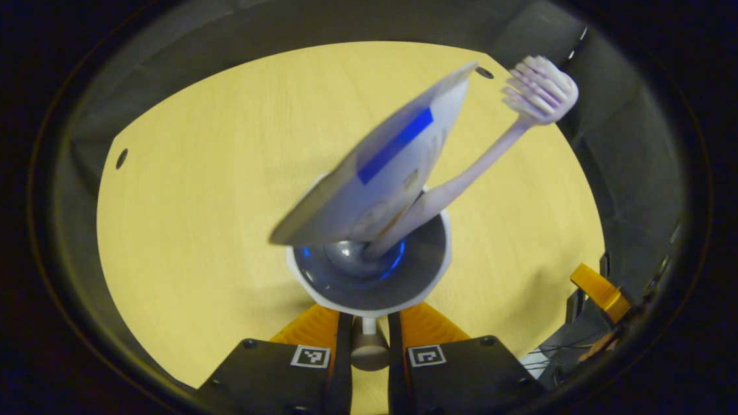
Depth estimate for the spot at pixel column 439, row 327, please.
0.078 m.
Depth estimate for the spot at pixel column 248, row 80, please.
0.283 m.
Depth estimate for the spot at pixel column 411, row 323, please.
0.085 m.
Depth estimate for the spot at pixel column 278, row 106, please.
0.269 m.
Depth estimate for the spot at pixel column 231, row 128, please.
0.254 m.
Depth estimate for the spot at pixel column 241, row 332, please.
0.179 m.
